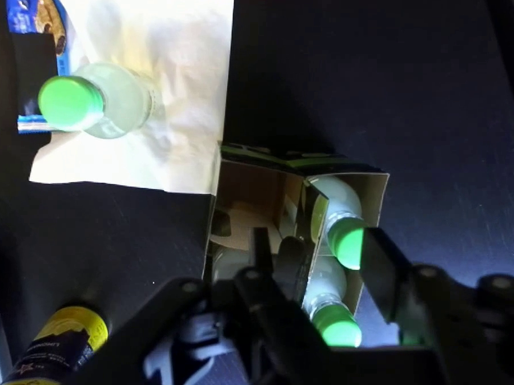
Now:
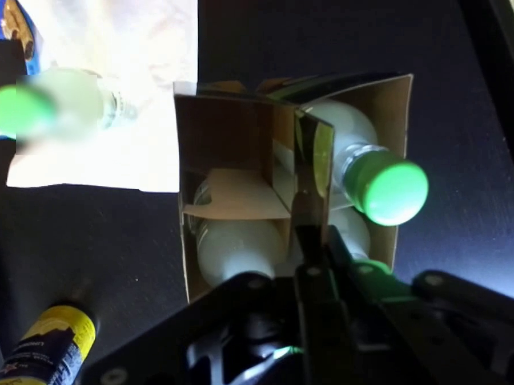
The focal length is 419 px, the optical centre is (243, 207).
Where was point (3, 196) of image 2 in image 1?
[22, 192]
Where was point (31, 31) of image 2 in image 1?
[64, 26]
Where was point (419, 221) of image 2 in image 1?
[441, 237]
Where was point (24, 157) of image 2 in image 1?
[49, 152]
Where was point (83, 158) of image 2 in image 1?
[108, 156]
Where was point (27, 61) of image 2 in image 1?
[58, 56]
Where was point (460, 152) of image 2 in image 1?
[485, 166]
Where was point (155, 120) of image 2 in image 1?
[183, 121]
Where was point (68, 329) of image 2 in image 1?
[83, 330]
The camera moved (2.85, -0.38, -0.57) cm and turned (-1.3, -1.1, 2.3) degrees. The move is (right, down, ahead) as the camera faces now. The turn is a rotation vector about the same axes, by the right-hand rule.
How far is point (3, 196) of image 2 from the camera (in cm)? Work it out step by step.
Same point in image 1: (22, 192)
Lens distortion: small
Without the rotation = (22, 192) rotated by (1.3, 1.1, -2.3) degrees = (31, 191)
Parallax in x = 31 - 3 = 28 px
Pixels from centre = 31 - 243 = -212 px
Depth = (focal length × move right - pixels from centre × move ahead) / parallax = (419 × 2.85 - (-212) × (-0.57)) / 28 = (1194.15 - 120.84) / 28 = 1073.31 / 28 = 38.3 cm
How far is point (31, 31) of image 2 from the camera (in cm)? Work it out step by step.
Same point in image 1: (64, 26)
Lens distortion: small
Without the rotation = (64, 26) rotated by (1.3, 1.1, -2.3) degrees = (64, 23)
Parallax in x = 64 - 31 = 33 px
Pixels from centre = 64 - 243 = -179 px
Depth = (focal length × move right - pixels from centre × move ahead) / parallax = (419 × 2.85 - (-179) × (-0.57)) / 33 = (1194.15 - 102.03) / 33 = 1092.12 / 33 = 33.1 cm
